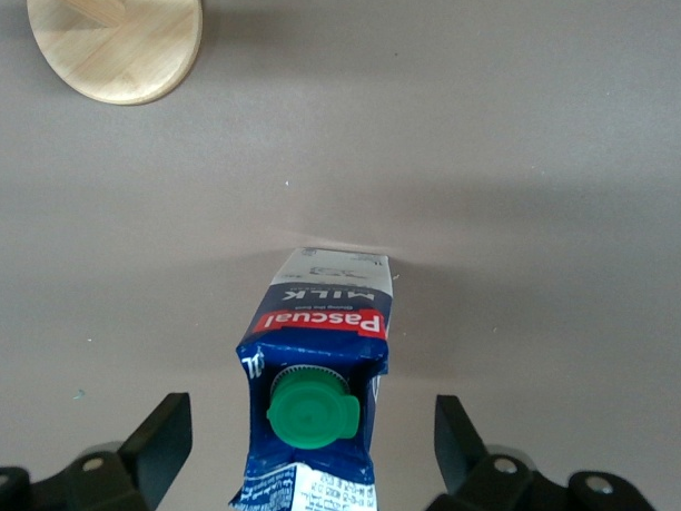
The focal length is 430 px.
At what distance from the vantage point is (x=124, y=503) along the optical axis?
0.275 ft

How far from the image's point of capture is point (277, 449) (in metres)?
0.174

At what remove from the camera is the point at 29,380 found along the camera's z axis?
1.285 feet

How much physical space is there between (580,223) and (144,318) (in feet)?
1.215

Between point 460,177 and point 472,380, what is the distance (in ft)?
0.572

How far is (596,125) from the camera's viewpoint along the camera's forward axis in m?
0.322

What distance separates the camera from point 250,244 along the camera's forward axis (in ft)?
1.161

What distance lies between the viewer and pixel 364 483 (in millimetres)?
169

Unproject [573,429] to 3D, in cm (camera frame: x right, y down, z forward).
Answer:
(20.7, 15.4, 38.0)

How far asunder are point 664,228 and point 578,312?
91 millimetres

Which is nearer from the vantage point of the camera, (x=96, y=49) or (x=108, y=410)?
(x=96, y=49)

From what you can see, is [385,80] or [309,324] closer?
[309,324]

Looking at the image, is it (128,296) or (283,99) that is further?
(128,296)

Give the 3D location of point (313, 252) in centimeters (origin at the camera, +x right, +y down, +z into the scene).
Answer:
(-2.1, -0.3, 33.5)

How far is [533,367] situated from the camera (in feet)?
1.207

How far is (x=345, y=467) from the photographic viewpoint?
0.171m

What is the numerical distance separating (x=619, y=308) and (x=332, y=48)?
1.015 ft

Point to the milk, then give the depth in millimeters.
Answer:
[313,399], 164 millimeters
